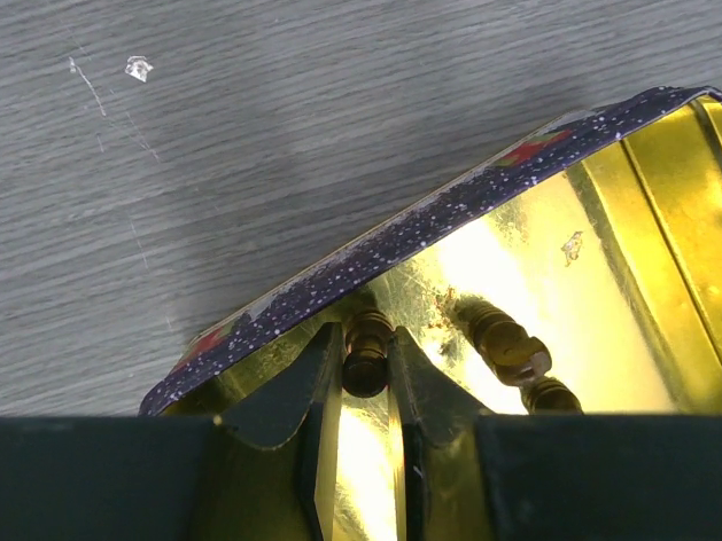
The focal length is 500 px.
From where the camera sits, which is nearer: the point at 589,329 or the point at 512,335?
the point at 512,335

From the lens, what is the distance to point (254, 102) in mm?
160

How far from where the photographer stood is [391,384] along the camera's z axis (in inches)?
4.08

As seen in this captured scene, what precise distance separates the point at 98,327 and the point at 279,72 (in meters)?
0.105

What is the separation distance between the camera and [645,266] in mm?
172

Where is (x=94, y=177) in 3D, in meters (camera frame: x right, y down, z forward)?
(-0.086, -0.030, 0.161)

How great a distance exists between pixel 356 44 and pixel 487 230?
7.4 cm

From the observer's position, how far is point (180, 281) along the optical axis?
0.556 ft

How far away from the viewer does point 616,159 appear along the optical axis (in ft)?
0.531

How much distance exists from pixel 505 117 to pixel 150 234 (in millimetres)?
124

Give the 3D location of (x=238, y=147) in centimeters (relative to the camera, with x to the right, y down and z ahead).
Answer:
(-4.0, -4.0, 16.2)

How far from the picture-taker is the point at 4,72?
154mm

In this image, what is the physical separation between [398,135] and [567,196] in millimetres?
61

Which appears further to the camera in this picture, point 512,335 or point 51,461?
point 512,335

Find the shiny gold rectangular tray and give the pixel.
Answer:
[696,224]

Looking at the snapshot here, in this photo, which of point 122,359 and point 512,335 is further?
point 122,359

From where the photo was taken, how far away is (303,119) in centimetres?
16.1

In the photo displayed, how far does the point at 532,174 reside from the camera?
0.371ft
